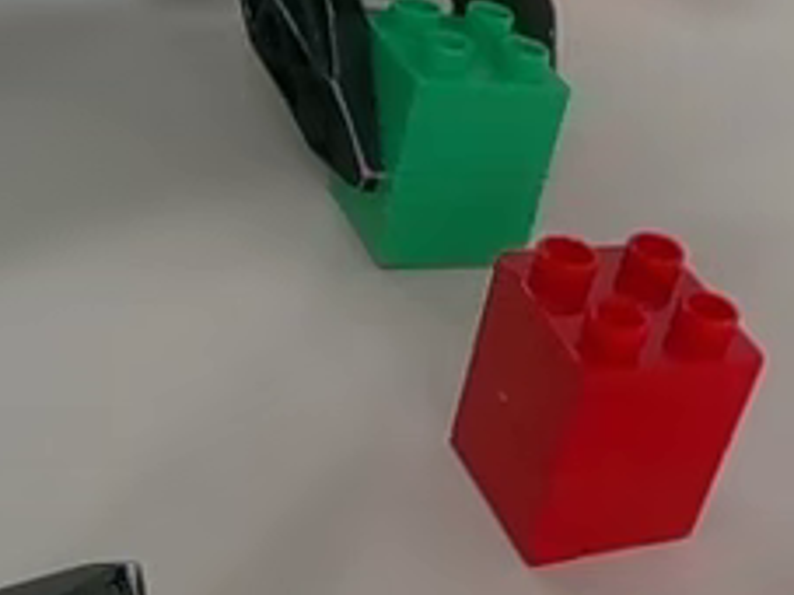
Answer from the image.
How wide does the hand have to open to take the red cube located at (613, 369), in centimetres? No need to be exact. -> ~4 centimetres
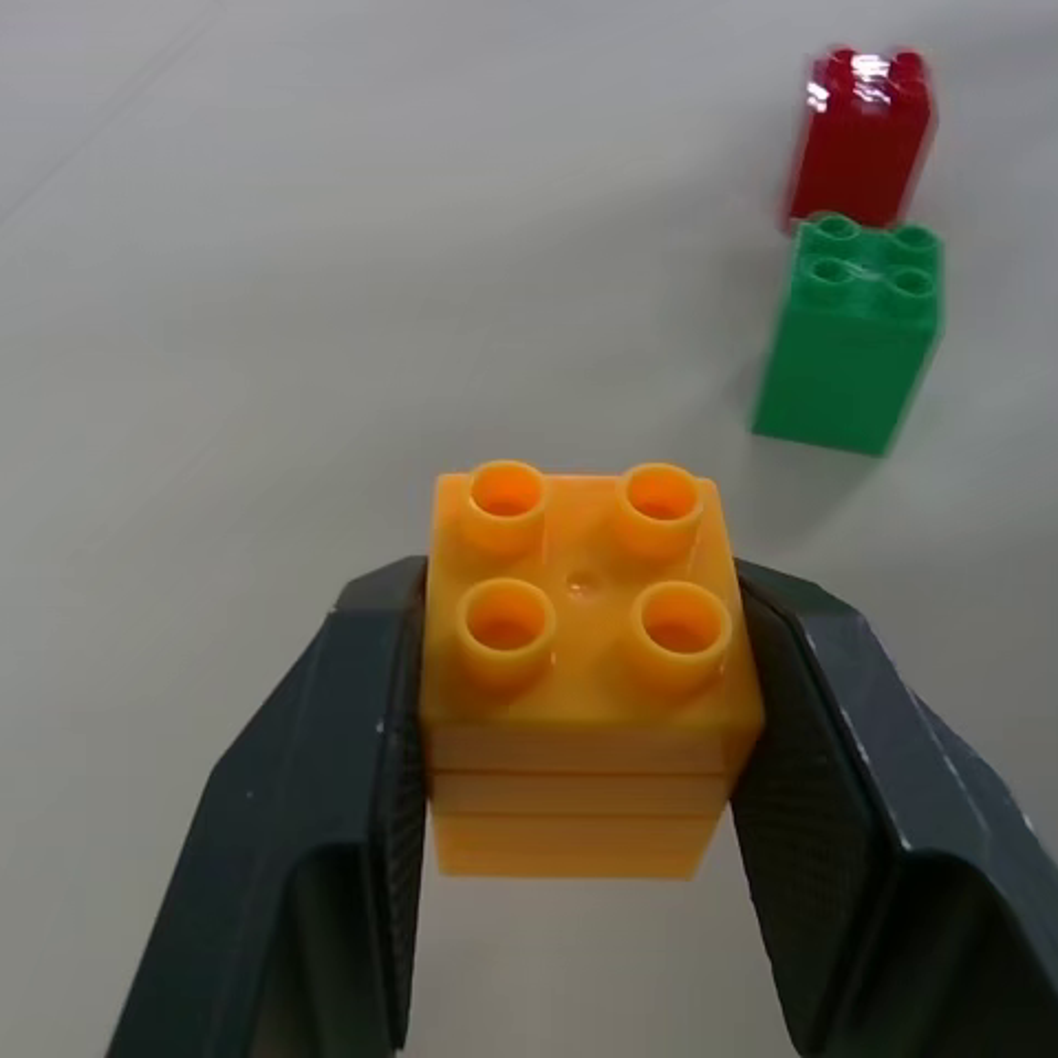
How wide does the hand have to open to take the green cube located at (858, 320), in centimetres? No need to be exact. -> ~3 centimetres
